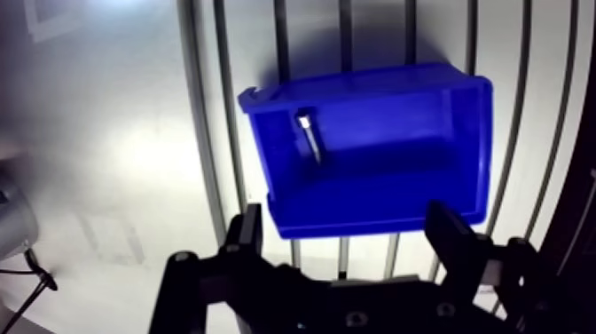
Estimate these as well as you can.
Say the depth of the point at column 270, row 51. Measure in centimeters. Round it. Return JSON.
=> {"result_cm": 26}
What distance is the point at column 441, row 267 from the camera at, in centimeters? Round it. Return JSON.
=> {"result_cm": 32}
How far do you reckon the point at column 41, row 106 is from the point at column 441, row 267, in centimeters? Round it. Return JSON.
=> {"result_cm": 48}
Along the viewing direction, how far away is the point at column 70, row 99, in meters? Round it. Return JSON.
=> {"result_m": 0.30}
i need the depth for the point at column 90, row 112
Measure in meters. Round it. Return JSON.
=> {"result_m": 0.31}
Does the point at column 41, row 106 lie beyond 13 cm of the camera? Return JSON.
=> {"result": true}
